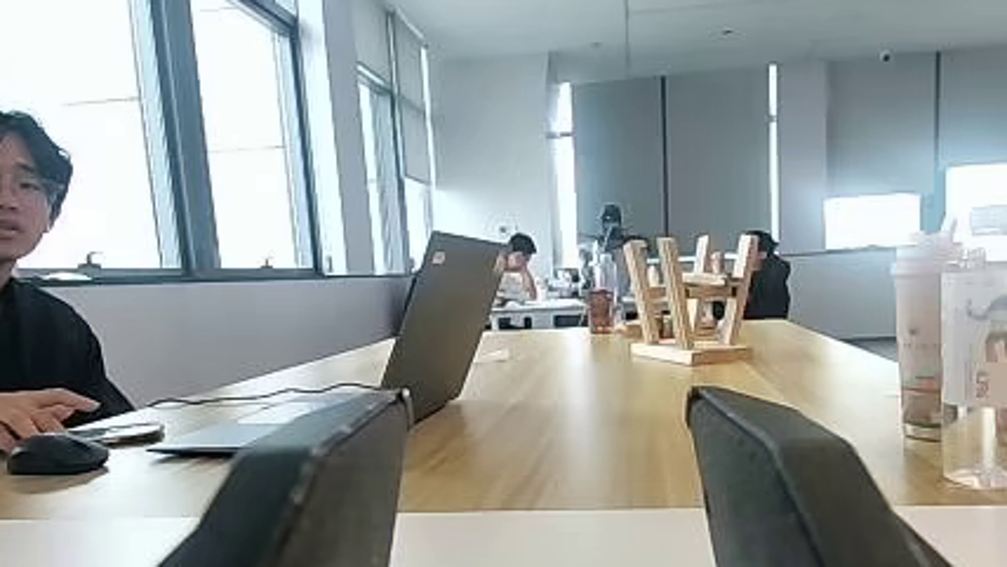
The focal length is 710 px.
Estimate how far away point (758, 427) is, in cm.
7.7
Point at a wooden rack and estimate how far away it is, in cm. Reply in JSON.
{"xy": [688, 304], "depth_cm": 133.7}
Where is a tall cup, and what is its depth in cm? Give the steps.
Position in the image: (923, 332)
Endpoints: (908, 434), (928, 235)
Apparent span = sqrt((928 - 908)^2 + (434 - 235)^2) = 200 px
Physical span: about 17.9 cm
Depth = focal length * physical span / apparent span = 710 * 17.9 / 200 = 63.5 cm
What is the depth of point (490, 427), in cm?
92.7
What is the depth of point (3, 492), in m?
0.683
